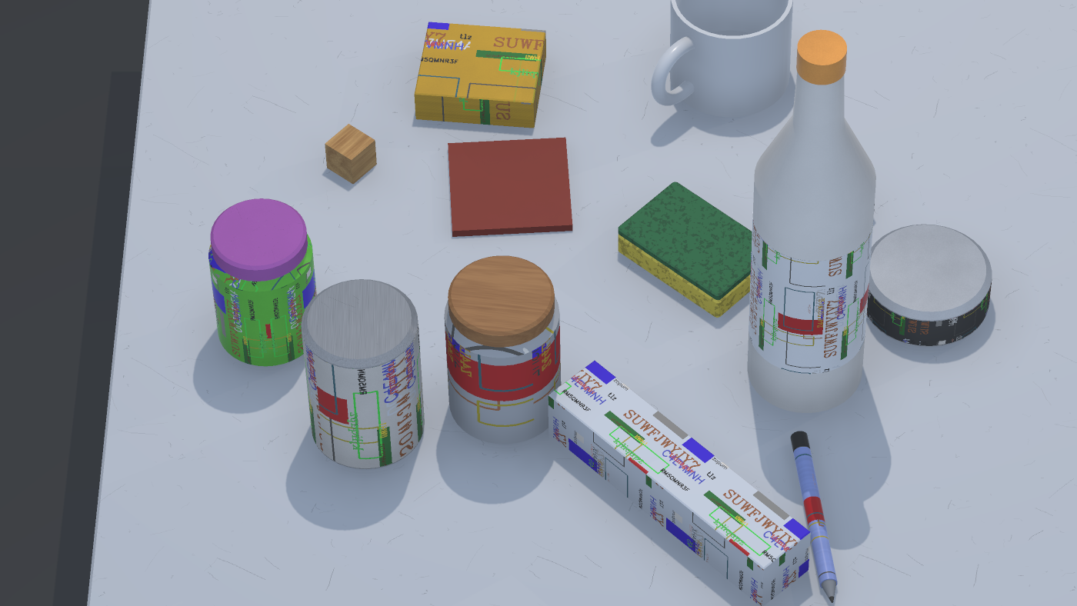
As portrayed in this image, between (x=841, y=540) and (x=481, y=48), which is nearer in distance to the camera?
(x=841, y=540)

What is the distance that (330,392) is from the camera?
2436mm

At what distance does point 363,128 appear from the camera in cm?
269.0

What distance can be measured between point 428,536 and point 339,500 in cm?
6.5

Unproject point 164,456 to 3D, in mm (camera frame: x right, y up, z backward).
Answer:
(-243, -100, -2501)

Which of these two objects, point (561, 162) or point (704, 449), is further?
point (561, 162)

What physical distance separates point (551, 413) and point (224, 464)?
21.5 centimetres

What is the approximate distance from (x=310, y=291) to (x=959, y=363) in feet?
1.413

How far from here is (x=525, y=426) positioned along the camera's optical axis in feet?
8.156

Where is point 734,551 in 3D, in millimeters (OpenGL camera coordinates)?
(122, -155, -2399)

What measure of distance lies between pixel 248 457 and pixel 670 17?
1.470 feet

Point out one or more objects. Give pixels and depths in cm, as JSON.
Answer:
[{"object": "bottle", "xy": [811, 244], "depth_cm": 239.0}, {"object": "jar", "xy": [501, 348], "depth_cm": 242.9}]

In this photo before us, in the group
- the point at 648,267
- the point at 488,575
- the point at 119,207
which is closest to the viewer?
the point at 488,575

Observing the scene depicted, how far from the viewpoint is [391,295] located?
2443mm

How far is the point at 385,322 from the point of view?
2.428 meters

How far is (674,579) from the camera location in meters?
2.429

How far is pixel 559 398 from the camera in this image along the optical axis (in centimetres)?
247.4

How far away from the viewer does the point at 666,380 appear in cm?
253.6
